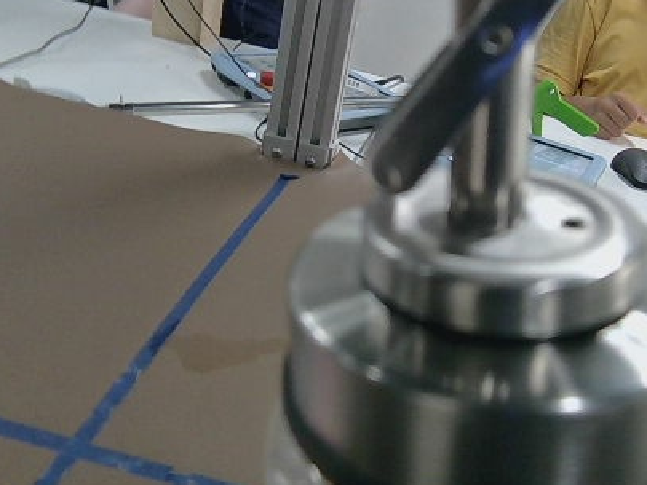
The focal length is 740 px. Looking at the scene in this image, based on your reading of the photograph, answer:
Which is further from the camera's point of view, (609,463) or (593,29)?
(593,29)

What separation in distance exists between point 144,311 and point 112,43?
921mm

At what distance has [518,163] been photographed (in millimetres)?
171

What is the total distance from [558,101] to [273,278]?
28.54 inches

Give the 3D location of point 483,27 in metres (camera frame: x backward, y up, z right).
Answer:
(-0.152, 0.046, 0.034)

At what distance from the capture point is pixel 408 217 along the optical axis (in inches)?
7.23

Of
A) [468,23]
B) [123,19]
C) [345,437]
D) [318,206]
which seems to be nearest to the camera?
[468,23]

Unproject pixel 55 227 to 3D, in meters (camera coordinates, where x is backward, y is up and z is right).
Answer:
(-0.553, 0.012, -0.192)

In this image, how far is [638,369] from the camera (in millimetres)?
163

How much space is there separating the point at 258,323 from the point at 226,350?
0.034m

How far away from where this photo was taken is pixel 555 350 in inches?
6.55

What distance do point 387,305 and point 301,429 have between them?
40 mm

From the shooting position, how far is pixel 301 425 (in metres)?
0.189

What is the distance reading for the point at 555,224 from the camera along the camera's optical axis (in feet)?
0.591

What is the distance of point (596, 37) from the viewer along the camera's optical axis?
4.914ft

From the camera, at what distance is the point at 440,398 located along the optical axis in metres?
0.161

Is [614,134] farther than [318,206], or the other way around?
[614,134]

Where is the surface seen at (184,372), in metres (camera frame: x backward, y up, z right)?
(-0.435, -0.073, -0.078)

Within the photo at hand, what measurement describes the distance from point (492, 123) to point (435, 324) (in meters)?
0.048

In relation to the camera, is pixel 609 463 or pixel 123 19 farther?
pixel 123 19

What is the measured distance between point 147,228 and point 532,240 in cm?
43.1

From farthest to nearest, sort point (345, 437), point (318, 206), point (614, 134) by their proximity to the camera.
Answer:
point (614, 134)
point (318, 206)
point (345, 437)

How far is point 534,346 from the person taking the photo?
167 millimetres
